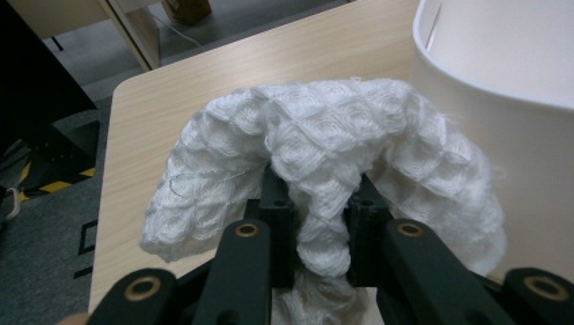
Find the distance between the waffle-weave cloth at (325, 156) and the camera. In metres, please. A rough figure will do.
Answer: 0.08 m
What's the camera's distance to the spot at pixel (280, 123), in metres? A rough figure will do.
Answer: 0.09 m
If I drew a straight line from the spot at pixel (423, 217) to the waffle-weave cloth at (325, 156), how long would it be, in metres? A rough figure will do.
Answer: 0.05 m
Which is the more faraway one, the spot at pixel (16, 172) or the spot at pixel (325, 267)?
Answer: the spot at pixel (16, 172)
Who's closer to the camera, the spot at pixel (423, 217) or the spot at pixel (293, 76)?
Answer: the spot at pixel (423, 217)
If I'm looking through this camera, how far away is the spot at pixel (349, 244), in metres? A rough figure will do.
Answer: 0.08 m
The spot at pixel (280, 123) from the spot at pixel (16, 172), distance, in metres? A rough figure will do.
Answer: 1.45 m
